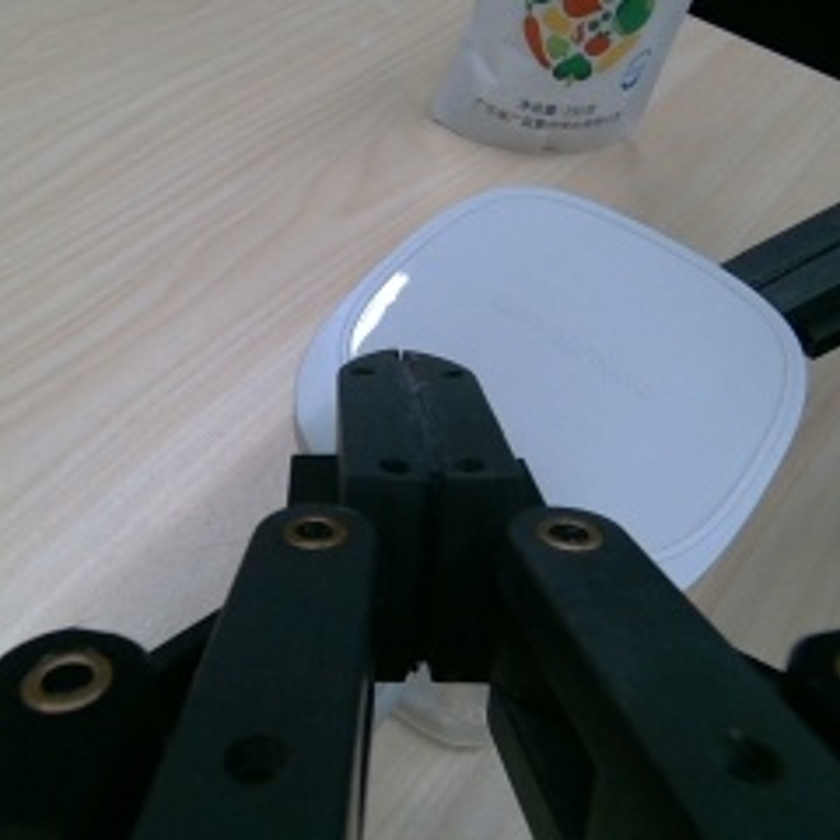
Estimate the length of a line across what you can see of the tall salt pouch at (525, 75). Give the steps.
True size: about 9.1 cm
Edges: (449, 75), (656, 75)
Apparent size = 656 - 449 = 207 px
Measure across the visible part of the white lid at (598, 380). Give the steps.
True size: about 6.9 cm
Edges: (355, 292), (786, 449)
Apparent size = sqrt((786 - 355)^2 + (449 - 292)^2) = 459 px
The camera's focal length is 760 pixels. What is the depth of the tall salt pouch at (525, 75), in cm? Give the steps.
Depth = focal length * true size / apparent size = 760 * 9.1 / 207 = 33.4 cm
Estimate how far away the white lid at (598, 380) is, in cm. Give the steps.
Depth = focal length * true size / apparent size = 760 * 6.9 / 459 = 11.4 cm
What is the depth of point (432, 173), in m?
0.345
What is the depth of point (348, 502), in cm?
8.3
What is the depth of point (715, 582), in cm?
23.7
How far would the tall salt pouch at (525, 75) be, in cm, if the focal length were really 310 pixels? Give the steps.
Depth = focal length * true size / apparent size = 310 * 9.1 / 207 = 13.6 cm
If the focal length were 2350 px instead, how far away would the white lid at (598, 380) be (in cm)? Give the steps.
Depth = focal length * true size / apparent size = 2350 * 6.9 / 459 = 35.3 cm
